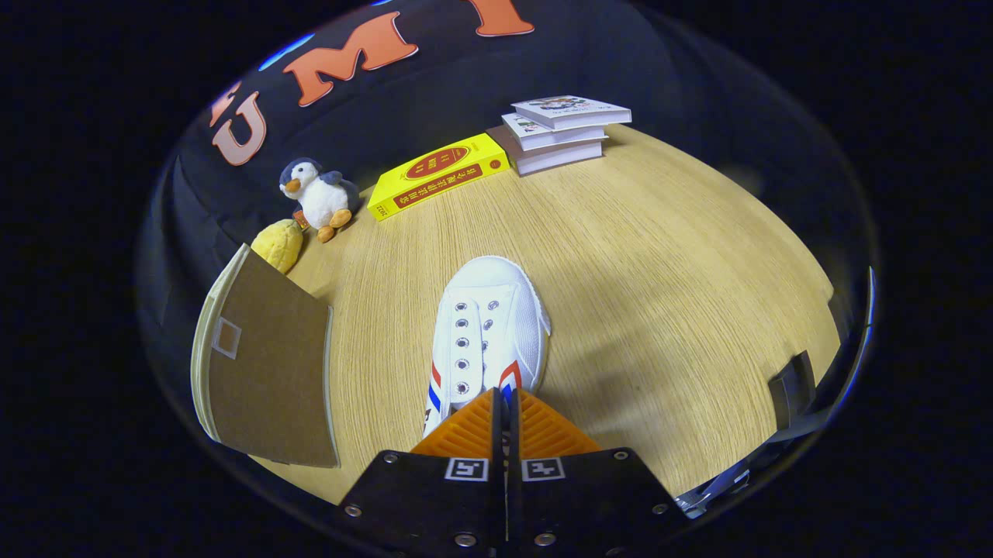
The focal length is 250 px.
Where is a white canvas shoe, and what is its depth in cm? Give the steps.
Pixel: (490, 333)
Edges: (433, 343), (546, 356)
Span in the image = √((546 - 433)² + (356 - 343)²) = 114 px
Real span ≈ 7.8 cm
Depth = focal length · real span / span in the image = 250 · 7.8 / 114 = 17.1 cm
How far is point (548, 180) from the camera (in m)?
0.355
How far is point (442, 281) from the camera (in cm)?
28.3
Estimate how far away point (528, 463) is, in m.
0.065
